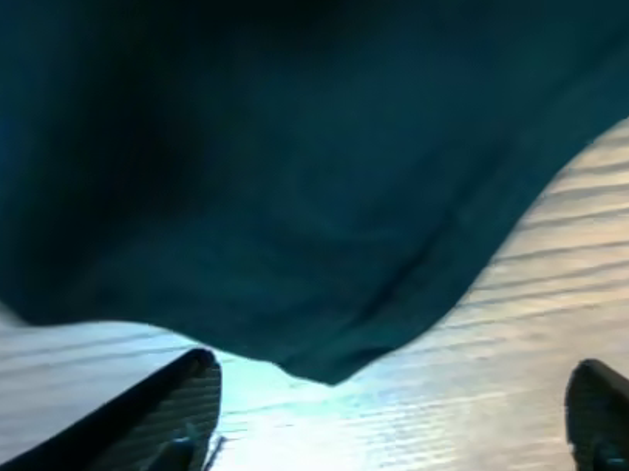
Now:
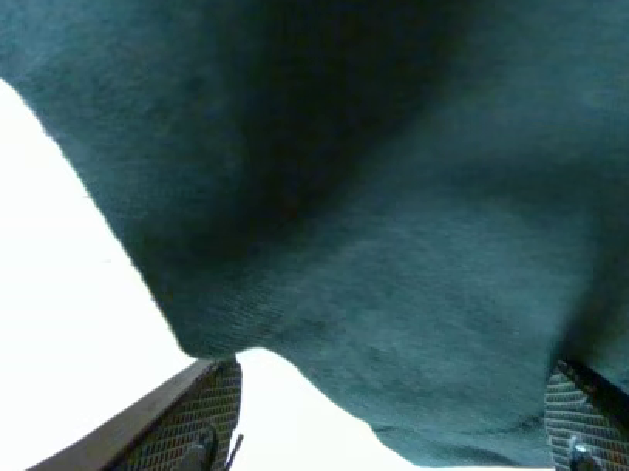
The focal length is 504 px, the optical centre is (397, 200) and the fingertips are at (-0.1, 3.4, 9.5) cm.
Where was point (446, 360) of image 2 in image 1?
[284, 286]
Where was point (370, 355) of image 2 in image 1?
[229, 303]
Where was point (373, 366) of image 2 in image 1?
[237, 310]
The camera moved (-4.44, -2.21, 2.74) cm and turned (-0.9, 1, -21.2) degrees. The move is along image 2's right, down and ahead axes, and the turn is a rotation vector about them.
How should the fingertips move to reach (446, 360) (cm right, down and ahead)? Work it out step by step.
Match in image 1: (284, 286)
Lens distortion: small
With the camera's turn undone = (284, 286) rotated by (0.9, -1, 21.2) degrees = (253, 230)
Shift in x = 253 - 446 = -193 px
Pixels from centre = 253 - 397 = -144 px
Depth = (focal length · move right - pixels from centre · move ahead) / shift = (504 · (-4.44) - (-144) · 2.74) / (-193) = (-2237.76 - (-394.56)) / (-193) = -1843.2 / (-193) = 9.6 cm
Right of the camera = (x - centre x) · depth / focal length = (446 - 397) · 9.6 / 504 = 0.9 cm
Down from the camera = (y - centre y) · depth / focal length = (360 - 200) · 9.6 / 504 = 3.0 cm
From the fingertips = (right, down, depth) - fingertips = (0.9, 3.0, 9.6) - (-0.1, 3.4, 9.5) = (1.0, -0.4, 0.1) cm
Between the fingers? yes
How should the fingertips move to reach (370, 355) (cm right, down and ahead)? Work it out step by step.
Match in image 1: (229, 303)
Lens distortion: small
With the camera's turn undone = (229, 303) rotated by (0.9, -1, 21.2) degrees = (195, 226)
Shift in x = 195 - 370 = -175 px
Pixels from centre = 195 - 397 = -202 px
Depth = (focal length · move right - pixels from centre · move ahead) / shift = (504 · (-4.44) - (-202) · 2.74) / (-175) = (-2237.76 - (-553.48)) / (-175) = -1684.28 / (-175) = 9.6 cm
Right of the camera = (x - centre x) · depth / focal length = (370 - 397) · 9.6 / 504 = -0.5 cm
Down from the camera = (y - centre y) · depth / focal length = (355 - 200) · 9.6 / 504 = 3.0 cm
From the fingertips = (right, down, depth) - fingertips = (-0.5, 3.0, 9.6) - (-0.1, 3.4, 9.5) = (-0.4, -0.4, 0.1) cm
Between the fingers? yes
